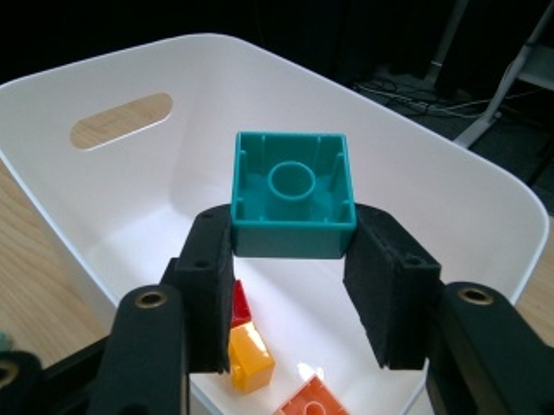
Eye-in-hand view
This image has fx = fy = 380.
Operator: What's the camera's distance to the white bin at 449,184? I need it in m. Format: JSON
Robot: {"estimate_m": 0.215}
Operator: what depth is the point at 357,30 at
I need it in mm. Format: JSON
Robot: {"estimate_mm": 1622}
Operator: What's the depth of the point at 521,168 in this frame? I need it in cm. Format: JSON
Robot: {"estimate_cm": 163.1}
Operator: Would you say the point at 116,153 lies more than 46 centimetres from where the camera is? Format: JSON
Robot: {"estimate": false}
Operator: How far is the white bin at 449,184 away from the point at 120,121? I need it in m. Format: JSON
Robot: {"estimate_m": 0.375}
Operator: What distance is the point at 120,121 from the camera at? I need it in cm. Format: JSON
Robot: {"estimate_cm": 44.2}
